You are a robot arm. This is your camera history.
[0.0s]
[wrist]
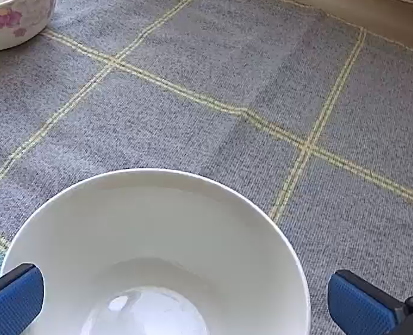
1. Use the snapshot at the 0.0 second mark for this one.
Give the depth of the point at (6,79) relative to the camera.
The point at (6,79) sits about 30.0 cm away.
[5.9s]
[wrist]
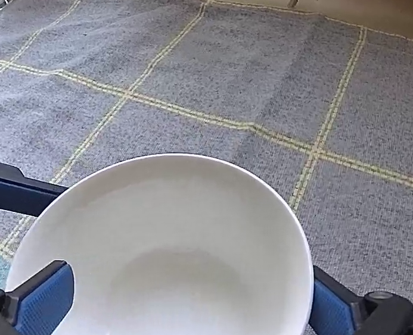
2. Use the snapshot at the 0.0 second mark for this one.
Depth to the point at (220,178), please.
Its depth is about 26.1 cm.
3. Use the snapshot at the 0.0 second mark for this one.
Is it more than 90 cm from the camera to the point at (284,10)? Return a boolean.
False
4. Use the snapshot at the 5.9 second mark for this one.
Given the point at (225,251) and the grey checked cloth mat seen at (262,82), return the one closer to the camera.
The point at (225,251) sits closer.
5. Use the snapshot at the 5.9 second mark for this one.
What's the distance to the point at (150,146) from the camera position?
31.0 cm from the camera.
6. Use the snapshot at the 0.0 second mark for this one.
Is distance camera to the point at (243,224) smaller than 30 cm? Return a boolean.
True
